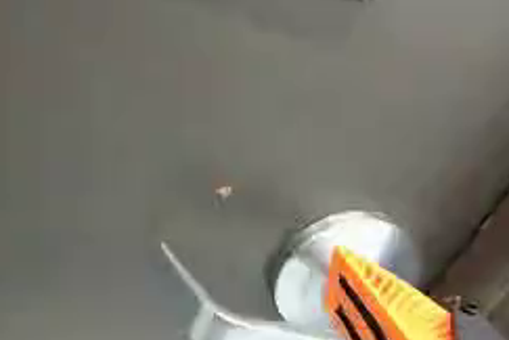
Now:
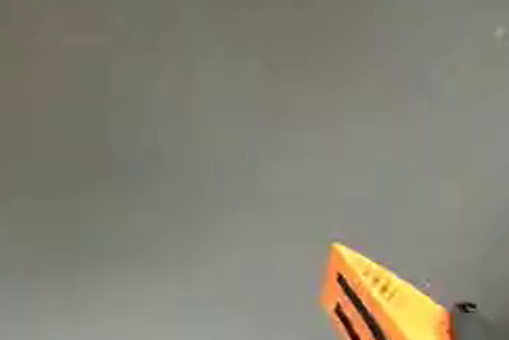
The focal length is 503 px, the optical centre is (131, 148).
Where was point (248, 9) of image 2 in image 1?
[46, 293]
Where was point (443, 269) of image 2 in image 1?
out of view
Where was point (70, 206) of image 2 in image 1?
out of view
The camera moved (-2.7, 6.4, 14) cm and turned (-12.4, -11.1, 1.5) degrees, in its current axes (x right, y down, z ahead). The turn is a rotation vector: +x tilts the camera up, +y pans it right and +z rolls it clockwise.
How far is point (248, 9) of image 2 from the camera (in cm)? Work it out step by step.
Match in image 1: (46, 293)
Lens distortion: small
Corrected for the turn = (46, 293) rotated by (12.4, 11.1, -1.5) degrees = (148, 180)
Parallax in y = 180 - 9 = 171 px
Pixels from centre = 180 - 148 = 32 px
Depth = (focal length * move down - pixels from centre * move ahead) / parallax = (503 * 6.4 - 32 * 14) / 171 = (3219.2 - 448) / 171 = 2771.2 / 171 = 16.2 cm
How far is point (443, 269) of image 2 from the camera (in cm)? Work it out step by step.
Match in image 1: out of view, so can't triangulate
Depth ~ 24.0 cm
